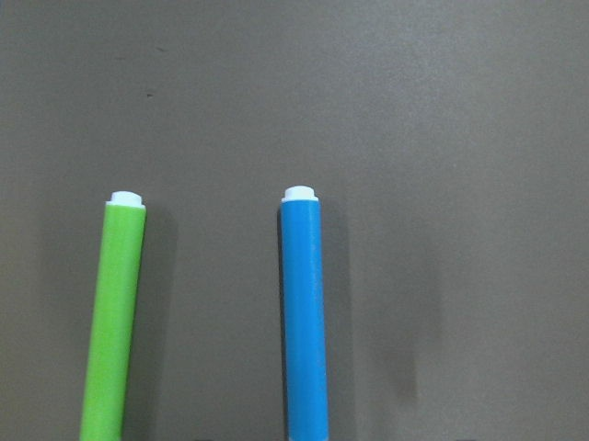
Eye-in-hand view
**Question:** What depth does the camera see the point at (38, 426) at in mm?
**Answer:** Around 153 mm

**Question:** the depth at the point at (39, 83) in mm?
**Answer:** Around 163 mm

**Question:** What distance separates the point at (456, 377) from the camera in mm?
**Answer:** Around 155 mm

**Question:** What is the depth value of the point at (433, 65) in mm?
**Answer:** Around 164 mm

